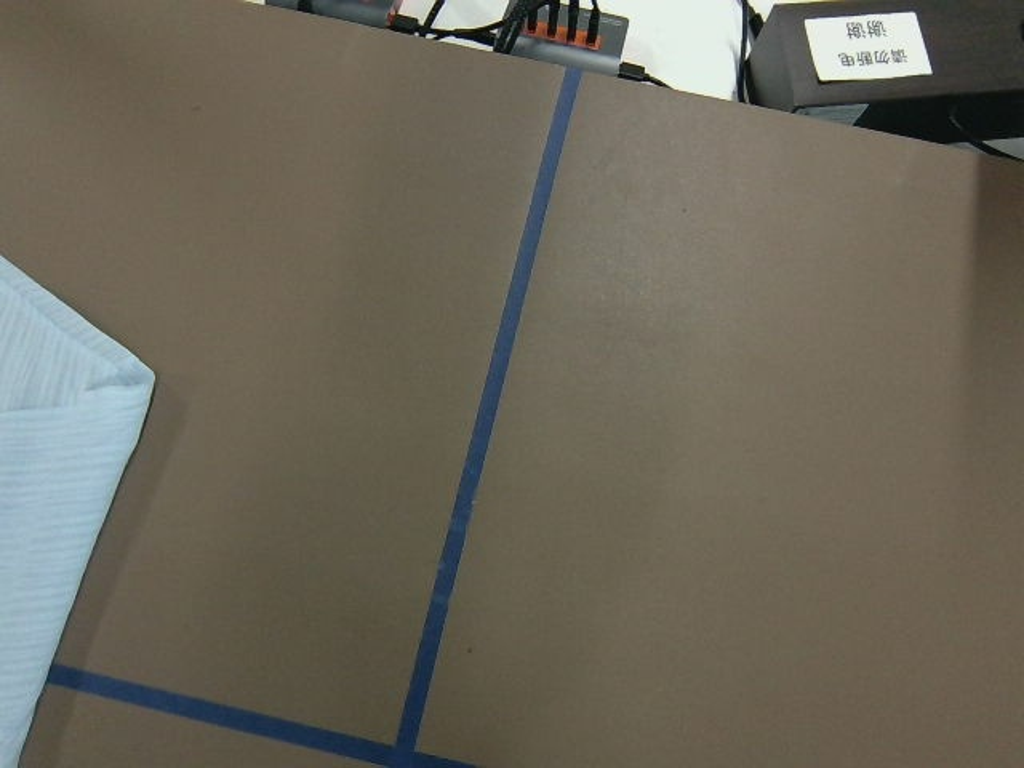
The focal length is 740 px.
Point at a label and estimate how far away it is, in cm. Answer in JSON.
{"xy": [876, 47], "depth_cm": 50.2}
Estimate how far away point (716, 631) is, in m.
0.383
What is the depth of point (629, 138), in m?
0.446
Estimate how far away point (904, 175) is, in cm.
44.3
